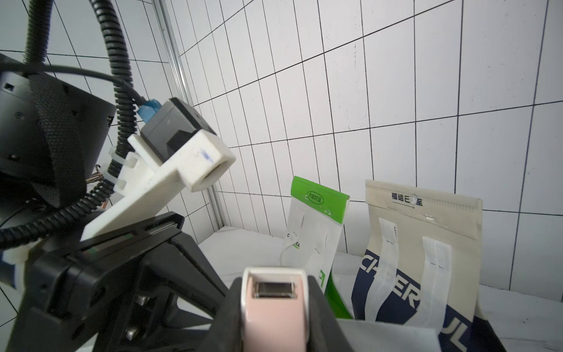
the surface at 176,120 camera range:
11 cm.
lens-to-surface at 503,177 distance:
33 cm.
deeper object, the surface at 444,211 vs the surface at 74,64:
The surface at 74,64.
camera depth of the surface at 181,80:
69 cm.
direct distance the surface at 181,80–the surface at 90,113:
66 cm.
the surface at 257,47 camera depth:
50 cm.
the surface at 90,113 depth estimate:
13 cm.
